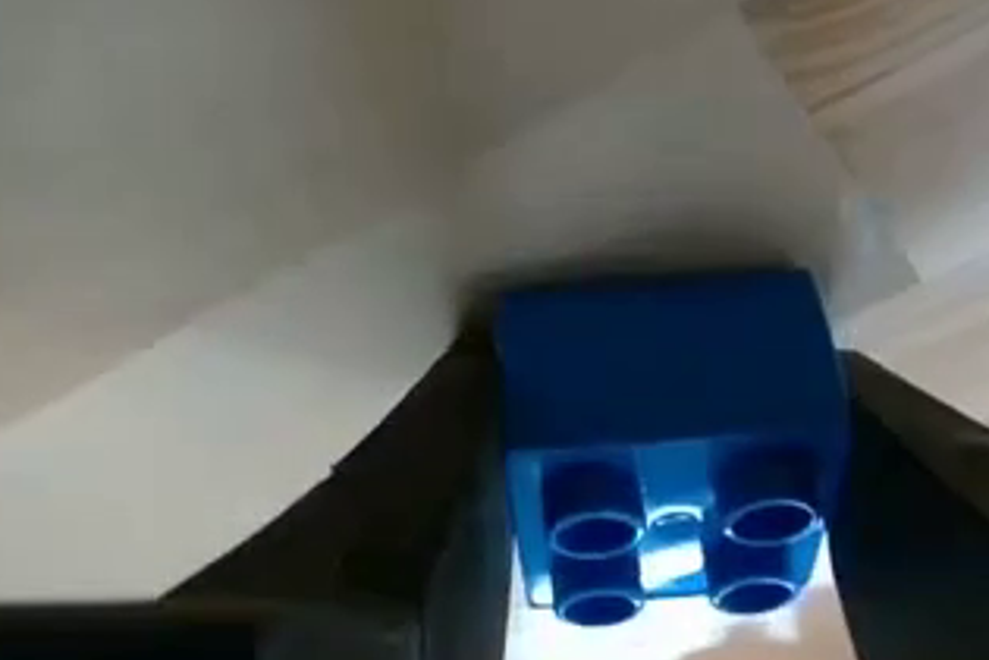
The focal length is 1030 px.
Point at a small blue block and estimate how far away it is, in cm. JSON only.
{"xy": [676, 388], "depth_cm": 9.5}
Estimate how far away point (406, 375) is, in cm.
11.0
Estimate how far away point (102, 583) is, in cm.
13.6
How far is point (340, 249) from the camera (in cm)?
9.6
